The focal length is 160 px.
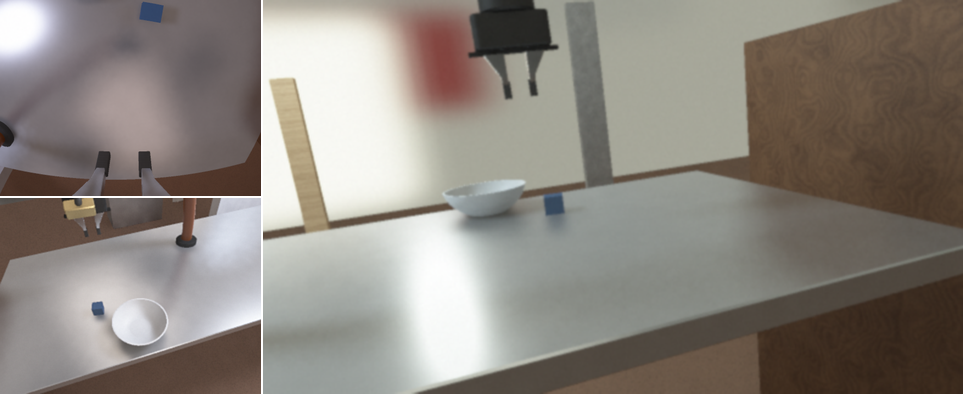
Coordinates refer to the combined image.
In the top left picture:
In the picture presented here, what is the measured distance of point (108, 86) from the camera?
314 millimetres

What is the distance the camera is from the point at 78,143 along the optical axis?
389mm

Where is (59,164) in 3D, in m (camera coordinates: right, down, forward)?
(-0.221, 0.204, 0.436)

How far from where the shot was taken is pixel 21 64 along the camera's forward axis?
0.287m

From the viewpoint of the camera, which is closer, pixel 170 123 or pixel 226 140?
pixel 170 123

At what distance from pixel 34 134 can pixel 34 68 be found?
0.192 metres

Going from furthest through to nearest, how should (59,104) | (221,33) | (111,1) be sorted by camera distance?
(59,104) > (221,33) > (111,1)

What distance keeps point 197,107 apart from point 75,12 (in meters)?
0.313

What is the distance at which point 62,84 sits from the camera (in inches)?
12.24

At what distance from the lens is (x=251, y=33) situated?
0.253m

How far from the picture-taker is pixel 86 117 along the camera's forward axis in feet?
1.144

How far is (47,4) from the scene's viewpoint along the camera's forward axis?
9.19 inches

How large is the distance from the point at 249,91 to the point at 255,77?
38mm

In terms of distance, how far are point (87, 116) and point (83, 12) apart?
0.215 metres

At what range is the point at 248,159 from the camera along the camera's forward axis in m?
1.542

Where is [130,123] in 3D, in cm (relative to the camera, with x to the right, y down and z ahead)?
(-0.1, 5.7, 35.7)

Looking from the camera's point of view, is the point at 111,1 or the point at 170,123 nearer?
the point at 111,1

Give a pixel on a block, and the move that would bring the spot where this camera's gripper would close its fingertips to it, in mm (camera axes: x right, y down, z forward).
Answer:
(151,12), offset (37, -179, 86)
